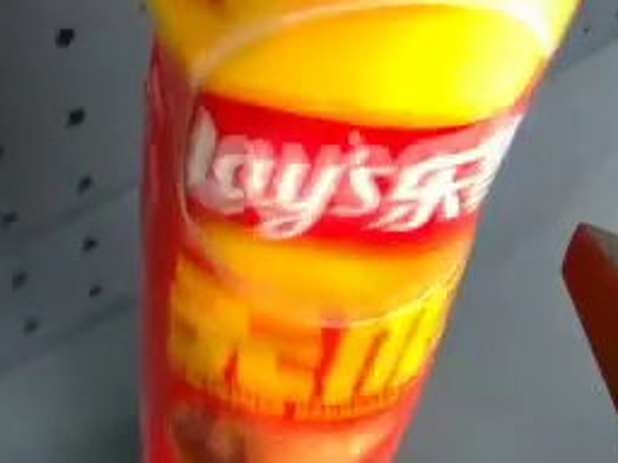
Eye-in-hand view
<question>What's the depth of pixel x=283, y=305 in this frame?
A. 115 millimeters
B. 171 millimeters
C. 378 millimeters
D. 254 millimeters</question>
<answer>A</answer>
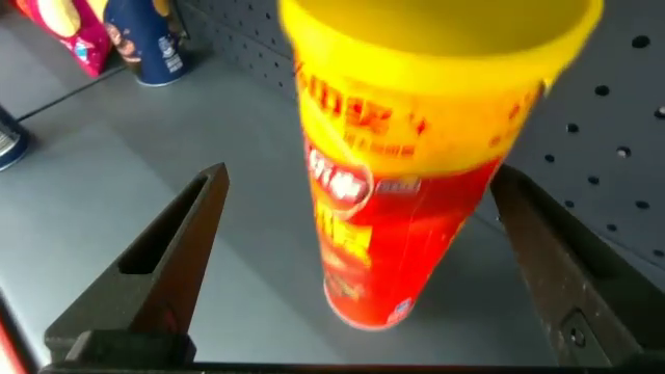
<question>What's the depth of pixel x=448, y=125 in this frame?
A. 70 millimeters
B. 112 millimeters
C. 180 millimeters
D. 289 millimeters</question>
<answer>A</answer>
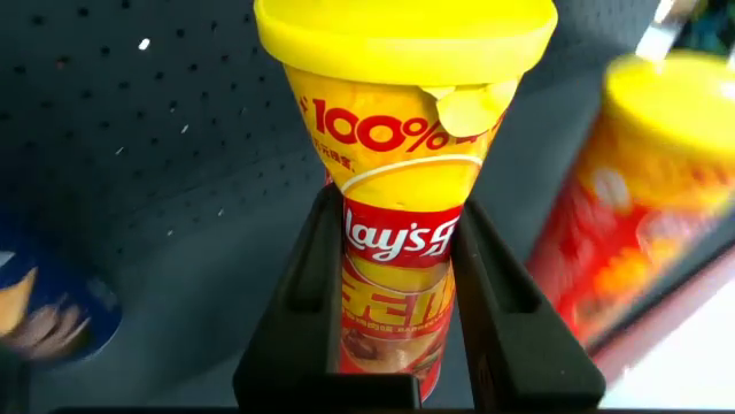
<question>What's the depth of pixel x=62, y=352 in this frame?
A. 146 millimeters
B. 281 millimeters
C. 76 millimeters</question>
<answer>B</answer>
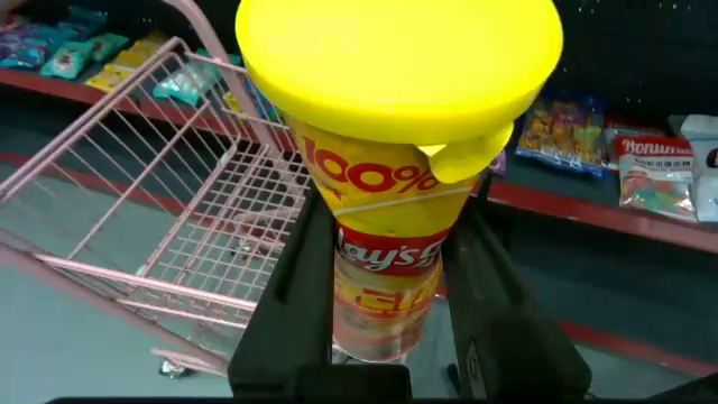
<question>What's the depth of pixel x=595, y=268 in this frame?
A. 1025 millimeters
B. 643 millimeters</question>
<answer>A</answer>
